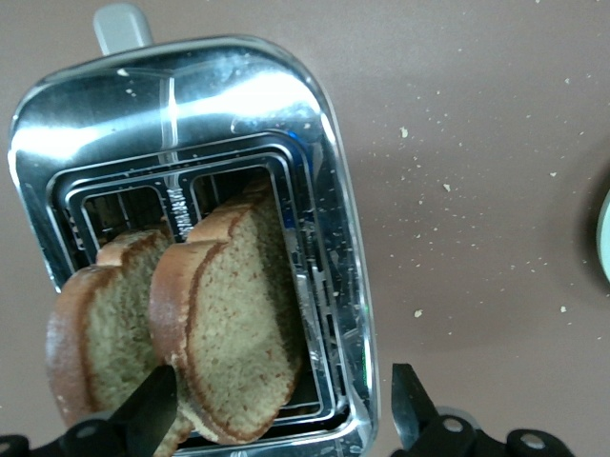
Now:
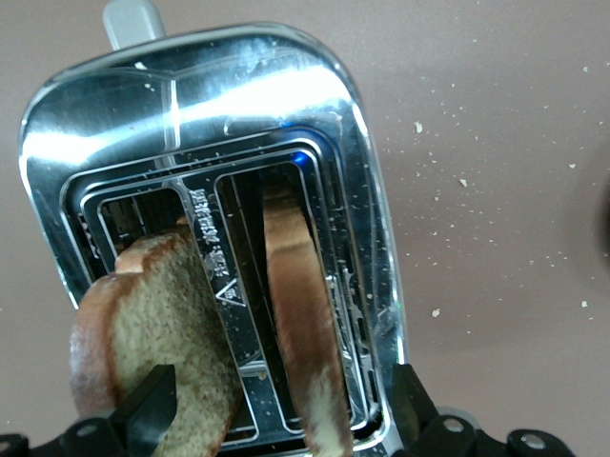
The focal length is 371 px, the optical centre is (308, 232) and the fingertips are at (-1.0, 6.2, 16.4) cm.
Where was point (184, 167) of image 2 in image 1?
[164, 167]
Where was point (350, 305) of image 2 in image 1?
[319, 301]
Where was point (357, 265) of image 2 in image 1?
[325, 264]
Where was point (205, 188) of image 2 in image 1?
[182, 188]
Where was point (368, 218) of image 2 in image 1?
[334, 220]
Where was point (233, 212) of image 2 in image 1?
[209, 211]
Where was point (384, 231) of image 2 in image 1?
[350, 233]
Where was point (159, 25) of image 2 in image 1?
[147, 31]
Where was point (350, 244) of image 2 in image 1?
[318, 244]
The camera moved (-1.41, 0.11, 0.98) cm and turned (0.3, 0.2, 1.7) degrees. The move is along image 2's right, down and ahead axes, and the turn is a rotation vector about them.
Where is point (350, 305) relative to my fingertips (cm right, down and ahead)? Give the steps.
Match in image 1: (319, 301)
Lens distortion: small
With the camera's turn undone = (319, 301) rotated by (-0.3, -0.2, -1.7) degrees = (320, 303)
Parallax in x = 320 − 350 = -30 px
Pixels from centre = 320 − 308 = 12 px
Depth = (focal length × move right − pixels from centre × move ahead) / parallax = (371 × (-1.41) − 12 × 0.98) / (-30) = (-523.11 − 11.76) / (-30) = -534.87 / (-30) = 17.8 cm
Right of the camera = (x − centre x) × depth / focal length = (350 − 308) × 17.8 / 371 = 2.0 cm
Down from the camera = (y − centre y) × depth / focal length = (305 − 232) × 17.8 / 371 = 3.5 cm
From the fingertips = (right, down, depth) − fingertips = (2.0, 3.5, 17.8) − (-1.0, 6.2, 16.4) = (3.0, -2.7, 1.4) cm
Is that point where the fingertips would close? no
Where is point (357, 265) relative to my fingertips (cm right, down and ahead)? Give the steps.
Match in image 1: (325, 264)
Lens distortion: small
With the camera's turn undone = (325, 264) rotated by (-0.3, -0.2, -1.7) degrees = (325, 265)
Parallax in x = 325 − 357 = -32 px
Pixels from centre = 325 − 308 = 17 px
Depth = (focal length × move right − pixels from centre × move ahead) / parallax = (371 × (-1.41) − 17 × 0.98) / (-32) = (-523.11 − 16.66) / (-32) = -539.77 / (-32) = 16.9 cm
Right of the camera = (x − centre x) × depth / focal length = (357 − 308) × 16.9 / 371 = 2.2 cm
Down from the camera = (y − centre y) × depth / focal length = (265 − 232) × 16.9 / 371 = 1.5 cm
From the fingertips = (right, down, depth) − fingertips = (2.2, 1.5, 16.9) − (-1.0, 6.2, 16.4) = (3.2, -4.7, 0.5) cm
Is that point where the fingertips would close? no
